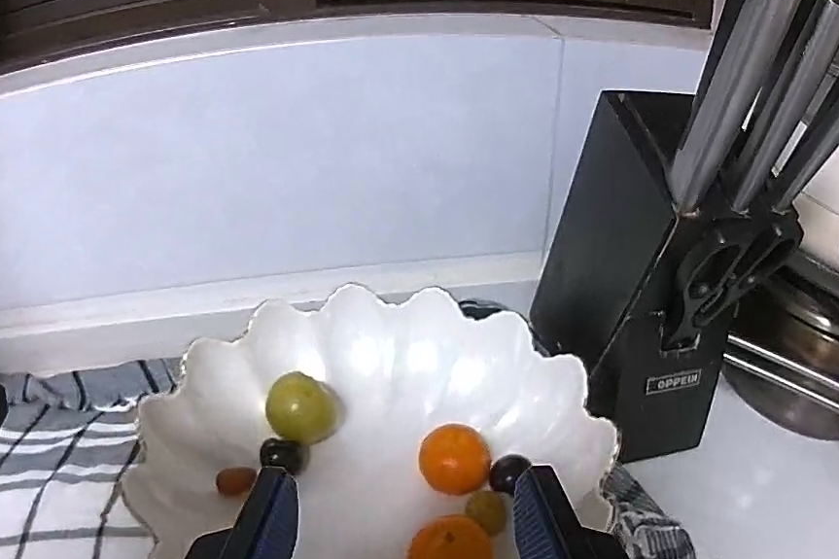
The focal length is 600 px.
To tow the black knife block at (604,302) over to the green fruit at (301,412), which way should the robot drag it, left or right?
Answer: Left
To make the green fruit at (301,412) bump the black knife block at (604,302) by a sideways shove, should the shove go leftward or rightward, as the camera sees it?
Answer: Rightward
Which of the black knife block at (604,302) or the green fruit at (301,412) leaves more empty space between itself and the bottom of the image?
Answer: The black knife block
